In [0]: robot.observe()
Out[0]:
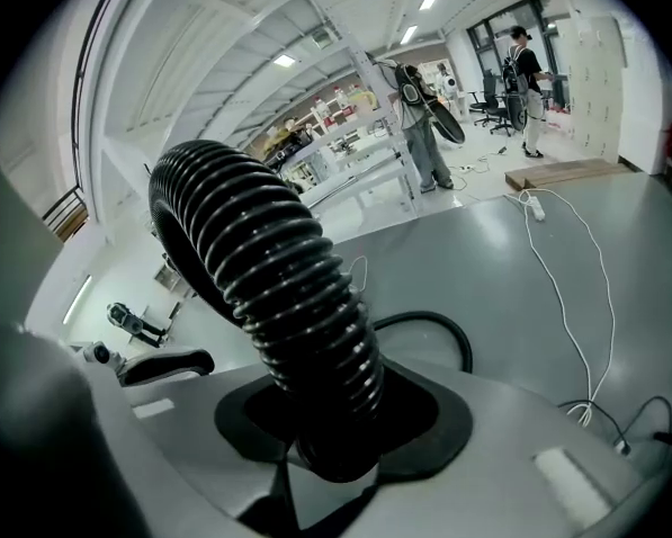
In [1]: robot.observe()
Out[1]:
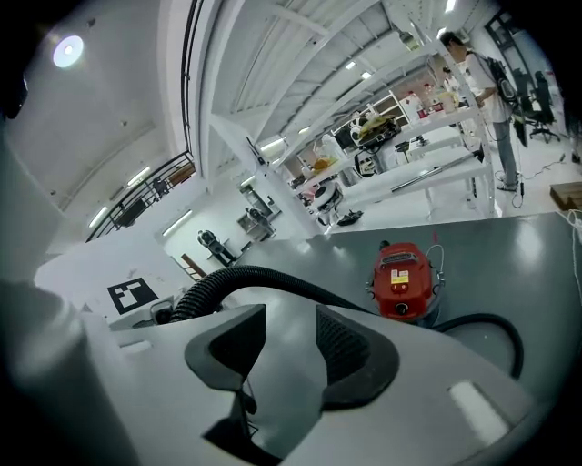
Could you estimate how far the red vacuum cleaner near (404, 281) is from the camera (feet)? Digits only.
1.3
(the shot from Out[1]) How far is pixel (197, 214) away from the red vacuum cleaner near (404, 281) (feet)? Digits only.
16.9
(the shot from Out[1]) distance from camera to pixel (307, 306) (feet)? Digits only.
3.6
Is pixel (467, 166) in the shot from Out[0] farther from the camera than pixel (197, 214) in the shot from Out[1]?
Nope
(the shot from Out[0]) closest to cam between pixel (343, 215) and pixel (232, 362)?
pixel (232, 362)
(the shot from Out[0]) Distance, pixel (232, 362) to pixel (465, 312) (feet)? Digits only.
5.1
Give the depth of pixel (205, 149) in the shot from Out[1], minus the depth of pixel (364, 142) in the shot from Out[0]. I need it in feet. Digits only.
2.0
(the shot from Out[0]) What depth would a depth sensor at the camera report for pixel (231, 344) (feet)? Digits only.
4.2
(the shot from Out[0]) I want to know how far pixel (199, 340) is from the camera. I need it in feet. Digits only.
5.5
